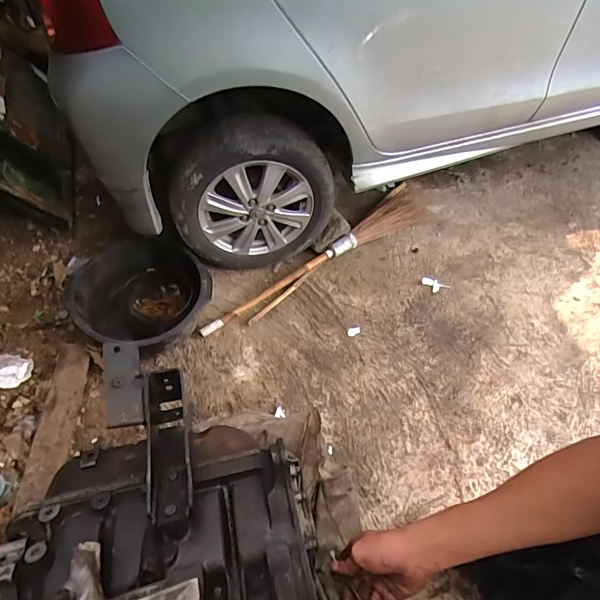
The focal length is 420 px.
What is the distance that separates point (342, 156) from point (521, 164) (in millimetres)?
974

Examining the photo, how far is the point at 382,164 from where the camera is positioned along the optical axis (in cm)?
139.4

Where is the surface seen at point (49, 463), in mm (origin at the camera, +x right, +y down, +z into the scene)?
(-710, 464, 1188)

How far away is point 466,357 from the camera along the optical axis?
4.611 feet

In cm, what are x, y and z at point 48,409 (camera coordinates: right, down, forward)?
(-76.5, 33.3, 127.7)

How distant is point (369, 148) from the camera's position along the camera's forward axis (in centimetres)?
132.9

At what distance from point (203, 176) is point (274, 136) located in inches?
9.83

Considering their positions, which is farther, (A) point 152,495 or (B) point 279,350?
(B) point 279,350

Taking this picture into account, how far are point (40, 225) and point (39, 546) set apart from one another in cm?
151.5

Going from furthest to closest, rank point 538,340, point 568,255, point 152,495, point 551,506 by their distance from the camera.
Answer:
point 568,255 → point 538,340 → point 152,495 → point 551,506

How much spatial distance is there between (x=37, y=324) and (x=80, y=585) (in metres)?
1.286

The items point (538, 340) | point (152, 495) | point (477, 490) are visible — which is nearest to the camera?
point (152, 495)

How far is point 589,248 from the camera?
1.604 meters

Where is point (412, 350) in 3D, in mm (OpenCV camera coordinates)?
(383, 173, 1430)

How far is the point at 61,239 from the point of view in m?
1.679

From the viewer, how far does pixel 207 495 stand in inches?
20.67

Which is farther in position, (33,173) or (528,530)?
(33,173)

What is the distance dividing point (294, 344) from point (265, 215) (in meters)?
0.465

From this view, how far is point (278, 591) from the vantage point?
0.441 m

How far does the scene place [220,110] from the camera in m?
1.332

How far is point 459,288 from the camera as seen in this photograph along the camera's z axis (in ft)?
5.097

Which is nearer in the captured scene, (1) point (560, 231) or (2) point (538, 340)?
(2) point (538, 340)

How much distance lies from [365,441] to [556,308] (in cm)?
83.9
